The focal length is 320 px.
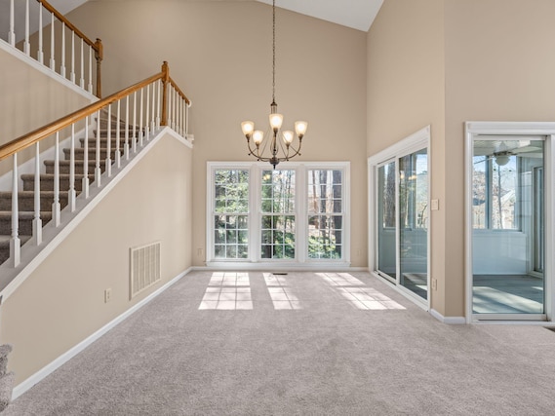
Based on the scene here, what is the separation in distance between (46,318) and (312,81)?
5.55 m

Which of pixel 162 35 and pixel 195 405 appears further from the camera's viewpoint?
pixel 162 35

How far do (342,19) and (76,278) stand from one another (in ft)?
19.8

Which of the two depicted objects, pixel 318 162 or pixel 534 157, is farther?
pixel 318 162

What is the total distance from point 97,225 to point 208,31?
4785 mm

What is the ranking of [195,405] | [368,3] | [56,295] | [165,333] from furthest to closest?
[368,3] > [165,333] > [56,295] > [195,405]

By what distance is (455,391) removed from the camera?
217 centimetres

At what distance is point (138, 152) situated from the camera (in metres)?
3.70

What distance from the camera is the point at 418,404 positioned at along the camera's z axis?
201cm

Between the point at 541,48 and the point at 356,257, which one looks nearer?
the point at 541,48

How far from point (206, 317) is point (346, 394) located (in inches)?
74.8

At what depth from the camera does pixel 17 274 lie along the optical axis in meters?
2.02

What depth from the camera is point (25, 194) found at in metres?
3.02

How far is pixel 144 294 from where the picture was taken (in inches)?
156

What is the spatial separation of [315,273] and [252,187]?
2.02m

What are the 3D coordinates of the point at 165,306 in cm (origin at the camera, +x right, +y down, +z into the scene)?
(-136, 120, 390)

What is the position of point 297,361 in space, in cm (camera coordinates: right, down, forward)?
(16, 121, 254)

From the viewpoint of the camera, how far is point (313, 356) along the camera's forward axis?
265cm

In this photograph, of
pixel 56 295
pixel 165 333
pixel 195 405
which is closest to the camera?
pixel 195 405

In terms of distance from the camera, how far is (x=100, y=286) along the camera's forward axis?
299 centimetres

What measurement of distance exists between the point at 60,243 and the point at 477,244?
3.98m

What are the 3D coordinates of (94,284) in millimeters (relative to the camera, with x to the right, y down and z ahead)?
(-1651, 693, 2879)

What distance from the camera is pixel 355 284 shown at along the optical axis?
513 centimetres
